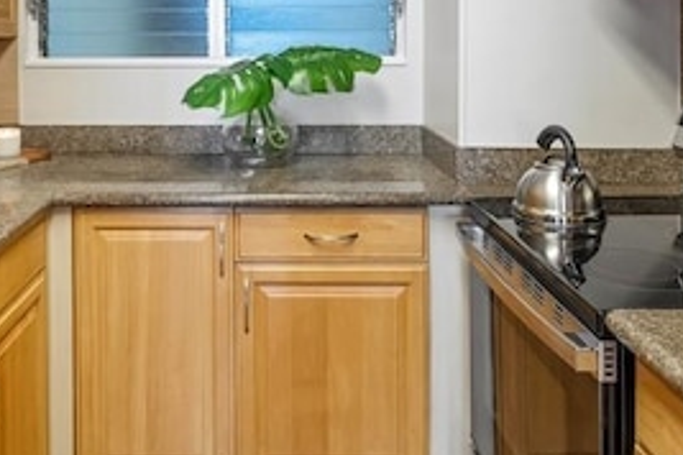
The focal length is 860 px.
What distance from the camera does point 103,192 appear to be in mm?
2334

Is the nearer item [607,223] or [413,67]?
[607,223]

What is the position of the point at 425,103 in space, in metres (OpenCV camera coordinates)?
(0.29, -0.44, 3.01)

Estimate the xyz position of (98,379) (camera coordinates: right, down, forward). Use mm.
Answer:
(-688, 422, 2455)

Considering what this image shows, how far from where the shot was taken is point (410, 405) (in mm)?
2508

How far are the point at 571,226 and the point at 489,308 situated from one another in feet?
0.96

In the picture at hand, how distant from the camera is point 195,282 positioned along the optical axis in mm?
2417

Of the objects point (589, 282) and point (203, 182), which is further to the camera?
point (203, 182)

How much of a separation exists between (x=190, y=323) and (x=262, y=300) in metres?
0.21

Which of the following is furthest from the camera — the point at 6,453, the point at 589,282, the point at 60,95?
the point at 60,95

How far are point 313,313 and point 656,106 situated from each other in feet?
3.81

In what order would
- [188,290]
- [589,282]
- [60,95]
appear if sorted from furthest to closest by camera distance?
[60,95], [188,290], [589,282]

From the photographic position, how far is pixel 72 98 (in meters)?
3.02

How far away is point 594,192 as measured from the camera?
6.68 feet

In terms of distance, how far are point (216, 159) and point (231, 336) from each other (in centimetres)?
73

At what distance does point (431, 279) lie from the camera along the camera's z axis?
2453 millimetres

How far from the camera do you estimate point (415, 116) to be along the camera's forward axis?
10.0ft

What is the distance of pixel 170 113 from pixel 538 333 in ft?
5.77

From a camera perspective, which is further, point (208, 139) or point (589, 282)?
point (208, 139)

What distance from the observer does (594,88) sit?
2531mm

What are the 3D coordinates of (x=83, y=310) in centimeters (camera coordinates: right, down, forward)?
(-72, 23, 240)

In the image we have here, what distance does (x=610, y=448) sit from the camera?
1.44m

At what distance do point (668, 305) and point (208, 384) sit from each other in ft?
4.61
